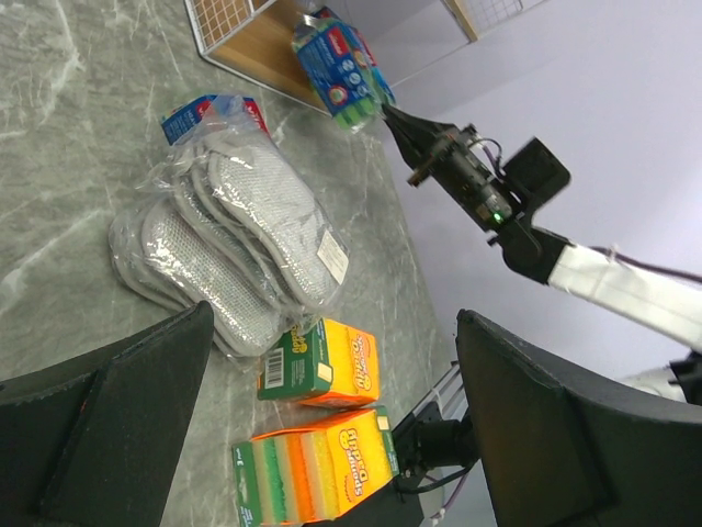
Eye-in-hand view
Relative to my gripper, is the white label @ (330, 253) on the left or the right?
Left
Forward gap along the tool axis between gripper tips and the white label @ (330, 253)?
0.156m
